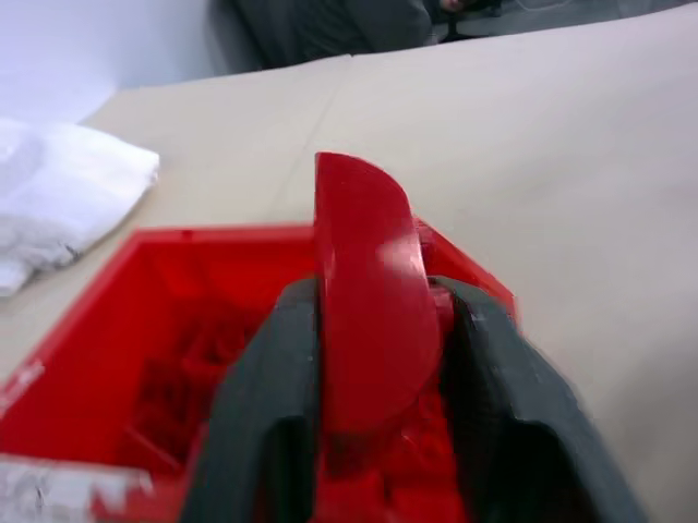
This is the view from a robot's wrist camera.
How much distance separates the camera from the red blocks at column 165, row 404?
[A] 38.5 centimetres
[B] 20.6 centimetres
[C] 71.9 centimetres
[B]
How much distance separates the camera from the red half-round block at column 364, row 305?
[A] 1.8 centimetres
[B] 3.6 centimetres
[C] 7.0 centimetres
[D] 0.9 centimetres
[C]
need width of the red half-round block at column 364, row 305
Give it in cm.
1.9 centimetres
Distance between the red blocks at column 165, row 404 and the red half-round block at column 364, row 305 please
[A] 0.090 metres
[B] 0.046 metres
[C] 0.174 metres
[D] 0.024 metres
[C]
